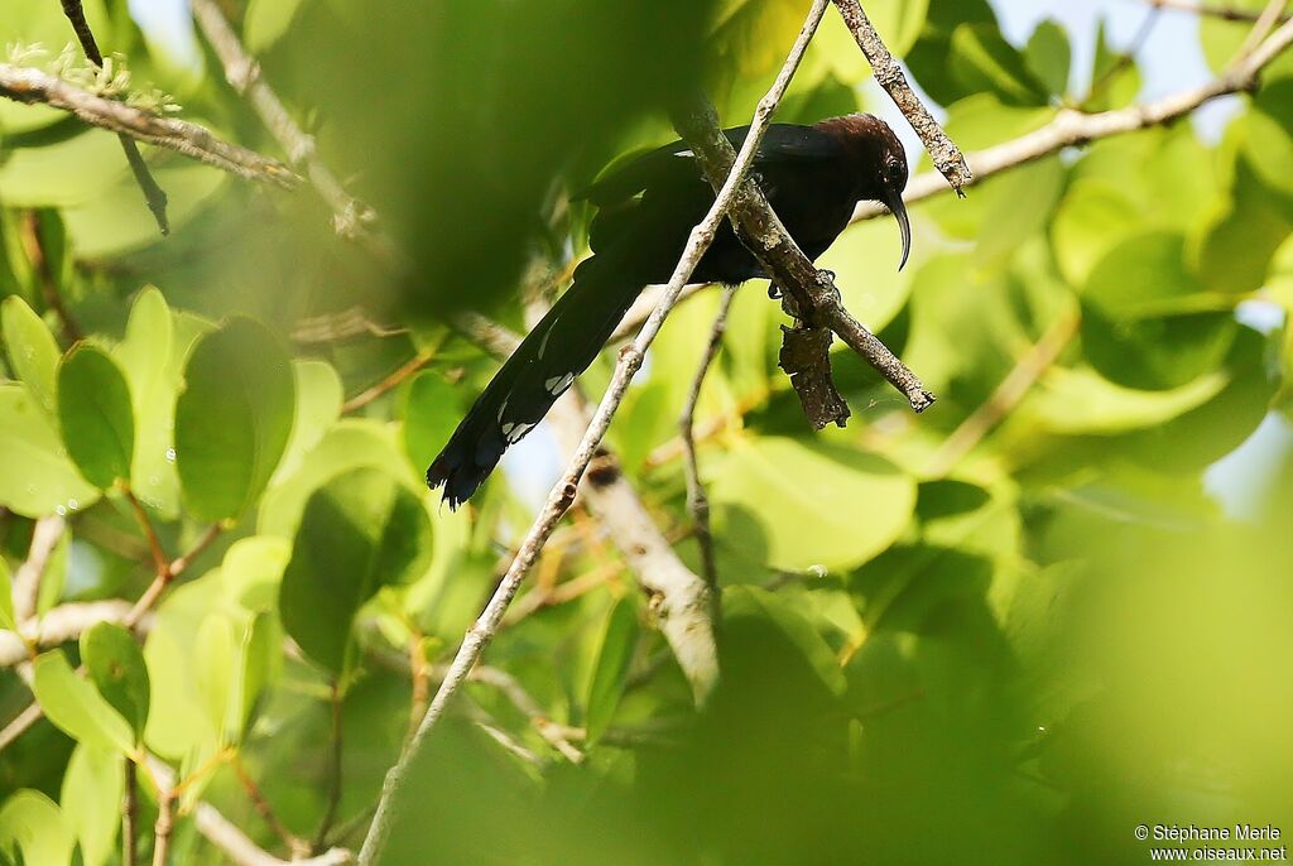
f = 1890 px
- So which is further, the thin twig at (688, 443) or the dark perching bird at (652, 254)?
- My answer is the thin twig.
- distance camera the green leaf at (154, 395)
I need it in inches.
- Roughly 31.0 in from the viewpoint.
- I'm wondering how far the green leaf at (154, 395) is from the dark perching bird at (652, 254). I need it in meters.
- Roughly 0.232 m in a straight line.
